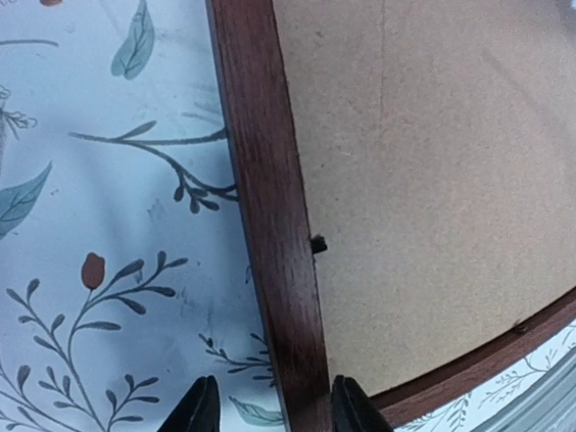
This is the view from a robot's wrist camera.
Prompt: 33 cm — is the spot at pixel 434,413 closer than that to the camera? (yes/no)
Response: Yes

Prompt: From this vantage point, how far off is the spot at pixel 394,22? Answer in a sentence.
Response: I'd say 10.3 cm.

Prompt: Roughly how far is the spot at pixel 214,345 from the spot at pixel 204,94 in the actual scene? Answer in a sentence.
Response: I get 7.7 cm.

